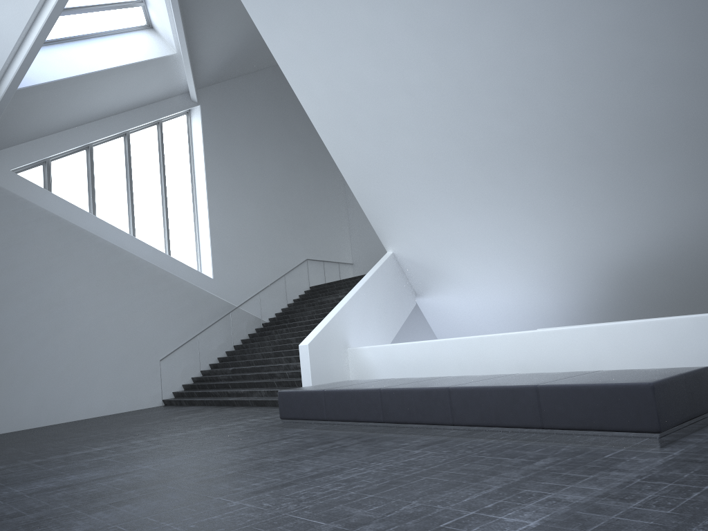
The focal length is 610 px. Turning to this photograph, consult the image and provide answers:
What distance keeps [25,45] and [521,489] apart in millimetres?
12260

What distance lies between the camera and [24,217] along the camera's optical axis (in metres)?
14.8

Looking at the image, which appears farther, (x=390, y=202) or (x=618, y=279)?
(x=390, y=202)

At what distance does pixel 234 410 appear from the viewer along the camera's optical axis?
1342 cm

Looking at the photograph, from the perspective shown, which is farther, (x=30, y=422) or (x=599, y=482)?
(x=30, y=422)

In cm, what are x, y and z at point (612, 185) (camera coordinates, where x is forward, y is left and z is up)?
(1100, -463, 143)

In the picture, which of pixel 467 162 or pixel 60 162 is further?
pixel 60 162

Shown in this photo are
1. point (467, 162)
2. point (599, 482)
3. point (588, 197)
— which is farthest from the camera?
point (467, 162)

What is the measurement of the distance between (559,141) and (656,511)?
8.25m

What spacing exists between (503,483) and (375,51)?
8.92 meters

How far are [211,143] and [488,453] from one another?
17.0 metres

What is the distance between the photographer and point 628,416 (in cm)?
553

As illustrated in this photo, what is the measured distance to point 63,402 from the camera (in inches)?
586

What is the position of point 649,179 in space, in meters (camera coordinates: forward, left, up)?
(10.42, -5.02, 1.46)

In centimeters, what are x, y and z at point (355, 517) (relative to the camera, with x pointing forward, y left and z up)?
(419, -1, -172)

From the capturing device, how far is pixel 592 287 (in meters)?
13.9

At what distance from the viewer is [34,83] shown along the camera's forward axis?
1356 cm

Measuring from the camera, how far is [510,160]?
11933mm

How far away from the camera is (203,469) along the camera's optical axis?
21.7ft

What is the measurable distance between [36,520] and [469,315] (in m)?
14.9

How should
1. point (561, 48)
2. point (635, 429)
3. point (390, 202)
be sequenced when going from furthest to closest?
point (390, 202)
point (561, 48)
point (635, 429)

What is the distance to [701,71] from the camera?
8375mm

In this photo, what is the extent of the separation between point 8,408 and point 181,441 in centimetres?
700
